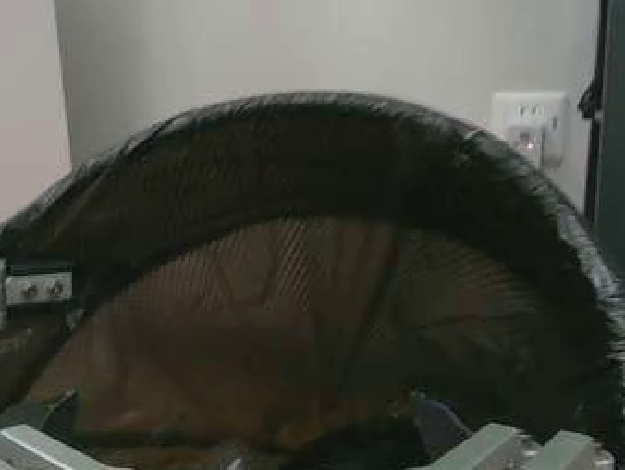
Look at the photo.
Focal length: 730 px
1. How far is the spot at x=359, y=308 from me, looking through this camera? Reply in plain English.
Looking through the camera, the spot at x=359, y=308 is about 289 mm away.
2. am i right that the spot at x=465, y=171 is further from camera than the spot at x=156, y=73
no
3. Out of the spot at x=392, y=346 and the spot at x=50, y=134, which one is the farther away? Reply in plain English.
Given the spot at x=392, y=346 and the spot at x=50, y=134, the farther one from the lens is the spot at x=50, y=134.
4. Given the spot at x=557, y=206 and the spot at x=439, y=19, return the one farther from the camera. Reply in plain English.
As for the spot at x=557, y=206 and the spot at x=439, y=19, the farther away is the spot at x=439, y=19.
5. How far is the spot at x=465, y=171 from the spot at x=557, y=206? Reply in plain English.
The distance from the spot at x=465, y=171 to the spot at x=557, y=206 is 33 mm.
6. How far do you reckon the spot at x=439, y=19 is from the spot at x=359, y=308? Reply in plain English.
Measured in 3D, the distance from the spot at x=439, y=19 to the spot at x=359, y=308 is 750 mm.
